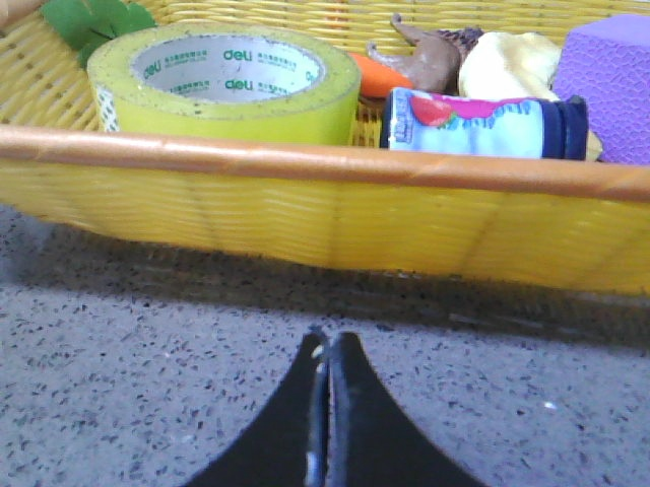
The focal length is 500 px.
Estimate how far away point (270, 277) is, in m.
0.193
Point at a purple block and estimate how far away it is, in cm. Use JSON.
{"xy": [609, 81], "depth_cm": 24.5}
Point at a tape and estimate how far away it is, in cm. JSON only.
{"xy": [223, 86], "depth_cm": 25.6}
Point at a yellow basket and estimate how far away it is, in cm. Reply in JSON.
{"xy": [335, 219], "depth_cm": 15.0}
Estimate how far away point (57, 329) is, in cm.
16.9
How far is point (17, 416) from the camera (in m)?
0.144
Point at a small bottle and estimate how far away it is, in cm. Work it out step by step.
Position in the image: (488, 124)
Edge pixels: (382, 119), (588, 129)
Size in the image = √((588 − 382)² + (129 − 119)²) = 206 px
Actual size ≈ 8.1 cm
Distance = focal length × actual size ÷ size in the image = 500 × 8.1 ÷ 206 = 19.7 cm
